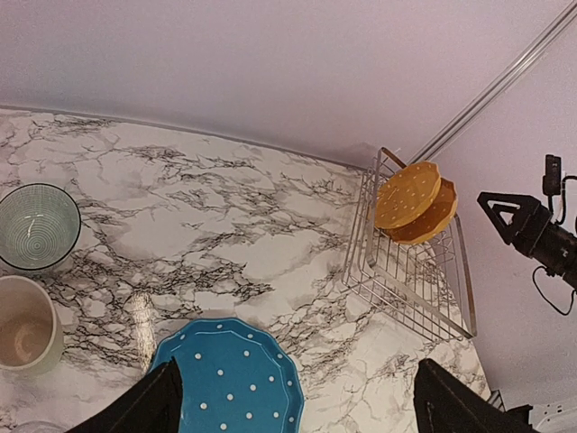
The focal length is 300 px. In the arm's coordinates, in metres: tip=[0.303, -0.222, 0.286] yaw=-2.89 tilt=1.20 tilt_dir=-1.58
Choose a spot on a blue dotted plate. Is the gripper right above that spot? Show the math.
Blue dotted plate: pixel (241, 385)
Going straight down, the gripper lands at: (163, 406)
Offset right in the image ≈ 0.090 m
Offset up in the image ≈ 0.040 m
Image right, in the arm's axes = (cos(yaw), sin(yaw)) = (cos(-2.89), sin(-2.89)) = (-0.969, -0.249)
Image up, in the arm's axes = (-sin(yaw), cos(yaw)) = (0.249, -0.969)
Move = offset right × image right + offset up × image up = 0.090 × (-0.969, -0.249) + 0.040 × (0.249, -0.969) = (-0.077, -0.061) m
Goal = tip + move = (0.303, -0.222) + (-0.077, -0.061) = (0.226, -0.283) m
Length of the move = √((-0.077)² + (-0.061)²) = 0.098 m
Lined up (within 0.02 m)? 0.098 ≥ 0.02, so no
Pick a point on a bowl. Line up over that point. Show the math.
Bowl: pixel (39, 212)
Going straight down, the gripper lands at: (163, 406)
Offset right in the image ≈ -0.218 m
Offset up in the image ≈ 0.182 m
Image right, in the arm's axes = (cos(yaw), sin(yaw)) = (cos(-2.89), sin(-2.89)) = (-0.969, -0.249)
Image up, in the arm's axes = (-sin(yaw), cos(yaw)) = (0.249, -0.969)
Move = offset right × image right + offset up × image up = -0.218 × (-0.969, -0.249) + 0.182 × (0.249, -0.969) = (0.257, -0.122) m
Goal = tip + move = (0.303, -0.222) + (0.257, -0.122) = (0.560, -0.344) m
Length of the move = √(0.257² + (-0.122)²) = 0.284 m
Lined up before the move (within 0.02 m)? 0.284 ≥ 0.02, so no
